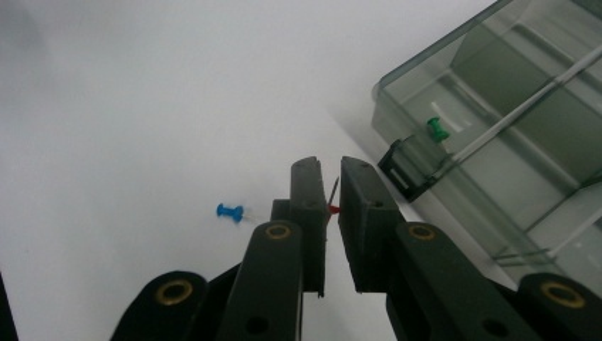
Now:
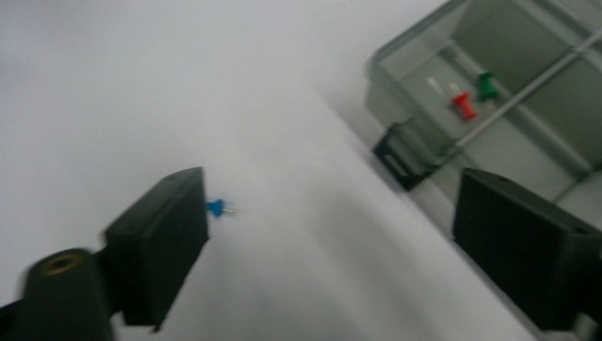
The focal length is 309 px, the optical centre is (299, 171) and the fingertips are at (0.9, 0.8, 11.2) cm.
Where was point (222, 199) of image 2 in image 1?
[241, 205]
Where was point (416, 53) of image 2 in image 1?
[418, 80]
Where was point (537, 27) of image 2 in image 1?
[521, 59]
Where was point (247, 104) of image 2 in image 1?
[266, 122]
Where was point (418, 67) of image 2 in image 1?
[419, 92]
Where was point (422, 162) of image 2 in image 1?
[422, 175]
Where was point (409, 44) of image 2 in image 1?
[412, 72]
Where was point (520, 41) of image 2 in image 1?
[508, 71]
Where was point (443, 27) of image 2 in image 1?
[442, 58]
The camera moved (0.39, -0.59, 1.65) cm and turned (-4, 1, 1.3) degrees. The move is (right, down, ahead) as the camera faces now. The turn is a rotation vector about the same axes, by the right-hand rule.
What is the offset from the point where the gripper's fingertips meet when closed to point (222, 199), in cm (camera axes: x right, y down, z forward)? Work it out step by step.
Match in image 1: (241, 205)
Lens distortion: small
With the camera's turn undone = (241, 205) rotated by (4, -1, -1.3) degrees = (236, 185)
Disparity in x = 236 - 222 = 14 px
Pixels from centre = 236 - 299 = -63 px
Depth = (focal length · move right - pixels from centre · move ahead) / disparity = (309 · 0.39 - (-63) · 1.65) / 14 = (120.51 - (-103.95)) / 14 = 224.46 / 14 = 16.0 cm
Right of the camera = (x - centre x) · depth / focal length = (222 - 299) · 16.0 / 309 = -4.0 cm
Down from the camera = (y - centre y) · depth / focal length = (199 - 171) · 16.0 / 309 = 1.4 cm
Offset = (right, down, depth) - fingertips = (-4.0, 1.4, 16.0) - (0.9, 0.8, 11.2) = (-4.9, 0.6, 4.8) cm
If I closed now, would that point be between the fingertips? no
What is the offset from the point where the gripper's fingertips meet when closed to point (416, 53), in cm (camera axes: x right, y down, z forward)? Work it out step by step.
Match in image 1: (418, 80)
Lens distortion: small
With the camera's turn undone = (418, 80) rotated by (4, -1, -1.3) degrees = (412, 54)
Disparity in x = 412 - 416 = -4 px, too small to triangulate
Depth ≈ 15.1 cm
Right of the camera = (x - centre x) · depth / focal length = (416 - 299) · 15.1 / 309 = 5.7 cm
Down from the camera = (y - centre y) · depth / focal length = (53 - 171) · 15.1 / 309 = -5.8 cm
Offset = (right, down, depth) - fingertips = (5.7, -5.8, 15.1) - (0.9, 0.8, 11.2) = (4.8, -6.6, 3.9) cm
If I closed now, would that point be between the fingertips? no
